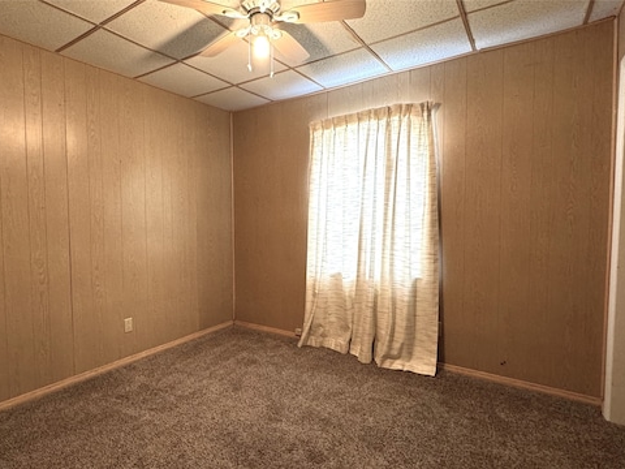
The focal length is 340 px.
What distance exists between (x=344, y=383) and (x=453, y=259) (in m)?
1.24

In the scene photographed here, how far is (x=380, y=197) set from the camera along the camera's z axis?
2912 mm

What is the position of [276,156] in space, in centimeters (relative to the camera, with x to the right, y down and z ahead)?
(-38, -79, 349)

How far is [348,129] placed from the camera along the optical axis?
10.0 ft

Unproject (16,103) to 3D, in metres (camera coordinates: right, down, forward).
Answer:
(-1.92, -0.85, 2.05)

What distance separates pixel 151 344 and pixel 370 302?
197 cm

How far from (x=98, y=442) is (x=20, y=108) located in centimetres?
211

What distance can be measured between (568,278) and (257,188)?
267 cm

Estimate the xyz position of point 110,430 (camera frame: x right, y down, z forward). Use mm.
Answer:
(-1149, 1108, 1841)

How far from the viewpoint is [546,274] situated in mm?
2470

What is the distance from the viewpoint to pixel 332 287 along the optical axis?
125 inches

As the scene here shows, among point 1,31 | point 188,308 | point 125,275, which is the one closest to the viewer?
point 1,31

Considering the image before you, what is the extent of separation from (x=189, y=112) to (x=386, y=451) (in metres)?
3.17

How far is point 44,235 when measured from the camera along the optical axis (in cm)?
222

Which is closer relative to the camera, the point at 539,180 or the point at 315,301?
the point at 539,180

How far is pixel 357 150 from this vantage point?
3010 millimetres

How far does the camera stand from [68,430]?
71.7 inches

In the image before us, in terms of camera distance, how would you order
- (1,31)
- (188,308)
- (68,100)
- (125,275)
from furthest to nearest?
(188,308), (125,275), (68,100), (1,31)

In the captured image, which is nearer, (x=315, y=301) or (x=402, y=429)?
(x=402, y=429)

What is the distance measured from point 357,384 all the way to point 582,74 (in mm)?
2492

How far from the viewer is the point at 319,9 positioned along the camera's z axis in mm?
1634

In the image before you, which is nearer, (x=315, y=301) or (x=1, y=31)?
(x=1, y=31)

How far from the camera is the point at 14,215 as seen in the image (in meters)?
2.07
